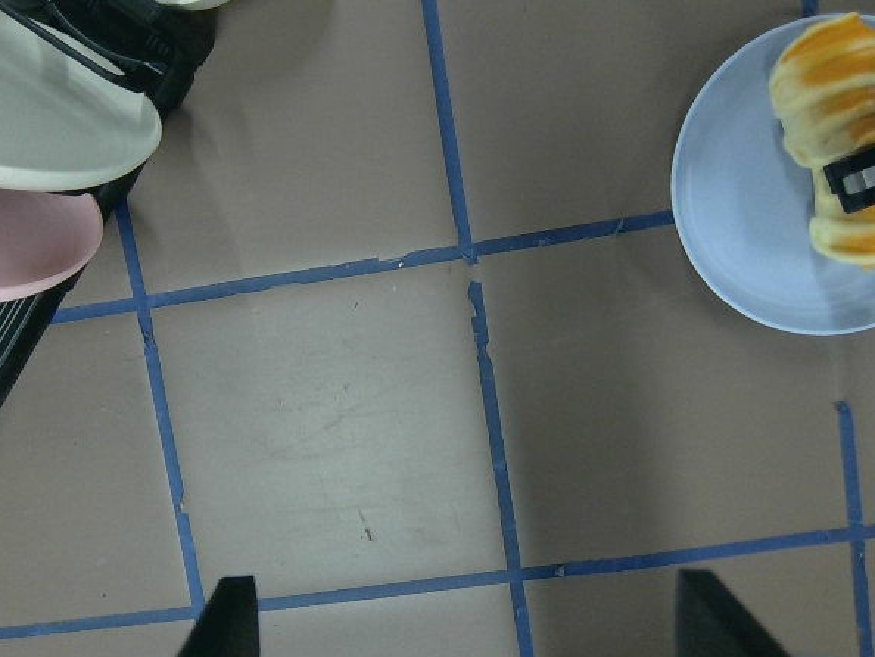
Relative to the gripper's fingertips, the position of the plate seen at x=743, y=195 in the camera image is higher.
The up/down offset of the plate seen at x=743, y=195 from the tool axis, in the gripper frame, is 12 cm up.
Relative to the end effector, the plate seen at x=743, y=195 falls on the right.
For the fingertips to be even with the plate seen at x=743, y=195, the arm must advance 31 cm.
